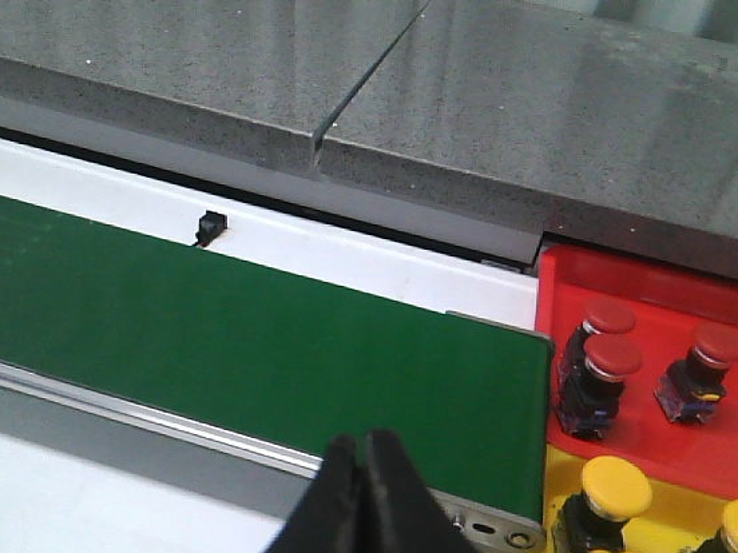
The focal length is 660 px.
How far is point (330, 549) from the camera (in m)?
0.077
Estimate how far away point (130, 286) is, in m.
0.452
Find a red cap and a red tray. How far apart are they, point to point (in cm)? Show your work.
Red cap: at (610, 317), depth ≈ 47.4 cm
Red tray: at (734, 457), depth ≈ 48.4 cm
Offset in the image plane ≈ 13.8 cm
Depth offset = 48.4 - 47.4 = 1.0 cm
Straight-line distance = sqrt(offset in the image plane^2 + depth offset^2) = sqrt(13.8^2 + 1.0^2) = 13.8 cm
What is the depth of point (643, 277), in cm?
60.4
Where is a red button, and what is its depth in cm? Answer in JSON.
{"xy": [719, 343], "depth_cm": 46.4}
